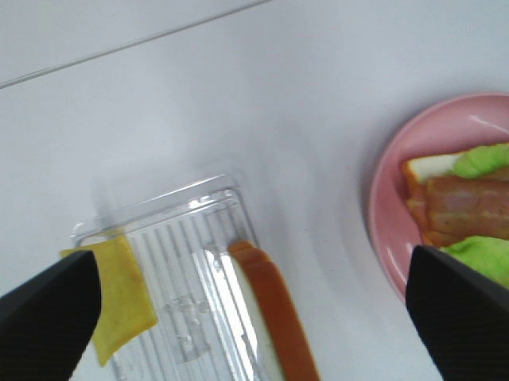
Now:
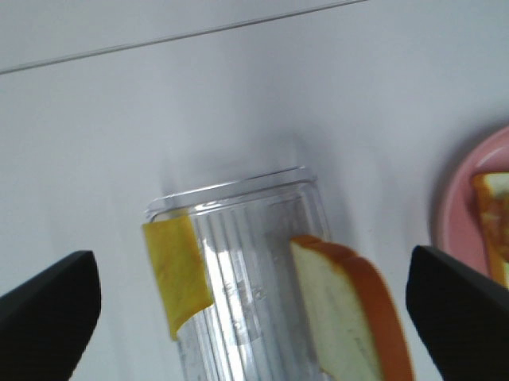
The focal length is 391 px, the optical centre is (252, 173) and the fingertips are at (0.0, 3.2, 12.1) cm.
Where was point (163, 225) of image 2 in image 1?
[96, 247]
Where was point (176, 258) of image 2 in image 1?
[112, 280]
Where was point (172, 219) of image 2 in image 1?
[106, 240]
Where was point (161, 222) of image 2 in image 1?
[93, 245]
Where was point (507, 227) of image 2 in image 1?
[433, 212]
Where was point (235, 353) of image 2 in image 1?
[183, 371]
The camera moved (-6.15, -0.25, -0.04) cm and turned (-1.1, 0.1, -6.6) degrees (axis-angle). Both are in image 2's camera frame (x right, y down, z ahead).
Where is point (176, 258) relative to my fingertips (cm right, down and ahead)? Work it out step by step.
Same point in image 1: (112, 280)
Lens distortion: small
With the camera's turn undone = (112, 280) rotated by (1.1, -0.1, 6.6) degrees = (101, 255)
Parallax in x = 101 - 176 = -75 px
Pixels from centre = 101 - 252 = -151 px
Depth = (focal length · move right - pixels from centre · move ahead) / parallax = (391 · (-6.15) - (-151) · (-0.04)) / (-75) = (-2404.65 - 6.04) / (-75) = -2410.69 / (-75) = 32.1 cm
Right of the camera = (x - centre x) · depth / focal length = (176 - 252) · 32.1 / 391 = -6.2 cm
Down from the camera = (y - centre y) · depth / focal length = (258 - 173) · 32.1 / 391 = 7.0 cm
From the fingertips = (right, down, depth) - fingertips = (-6.2, 7.0, 32.1) - (0.0, 3.2, 12.1) = (-6.2, 3.8, 20.0) cm
If I closed now, would that point be between the fingertips? no
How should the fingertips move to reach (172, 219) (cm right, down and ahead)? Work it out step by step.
Same point in image 1: (106, 240)
Lens distortion: small
With the camera's turn undone = (106, 240) rotated by (1.1, -0.1, 6.6) degrees = (99, 215)
Parallax in x = 99 - 172 = -73 px
Pixels from centre = 99 - 252 = -153 px
Depth = (focal length · move right - pixels from centre · move ahead) / parallax = (391 · (-6.15) - (-153) · (-0.04)) / (-73) = (-2404.65 - 6.12) / (-73) = -2410.77 / (-73) = 33.0 cm
Right of the camera = (x - centre x) · depth / focal length = (172 - 252) · 33.0 / 391 = -6.8 cm
Down from the camera = (y - centre y) · depth / focal length = (219 - 173) · 33.0 / 391 = 3.9 cm
From the fingertips = (right, down, depth) - fingertips = (-6.8, 3.9, 33.0) - (0.0, 3.2, 12.1) = (-6.8, 0.7, 20.9) cm
If I closed now, would that point be between the fingertips? no
